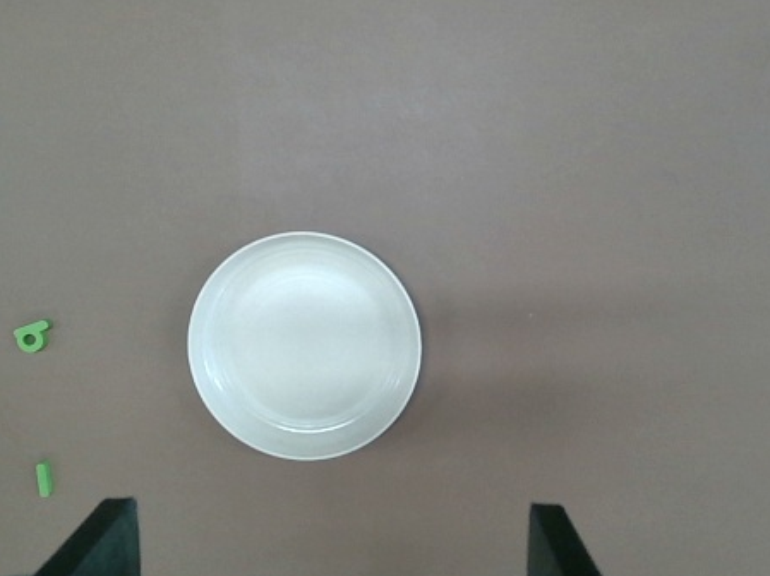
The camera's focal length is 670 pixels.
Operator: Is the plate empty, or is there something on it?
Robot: The plate is empty.
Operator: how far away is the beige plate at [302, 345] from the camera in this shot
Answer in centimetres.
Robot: 58.4
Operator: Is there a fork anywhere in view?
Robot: No, there isn't.
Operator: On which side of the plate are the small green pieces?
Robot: To its left
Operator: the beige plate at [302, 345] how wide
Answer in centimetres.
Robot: 20.0
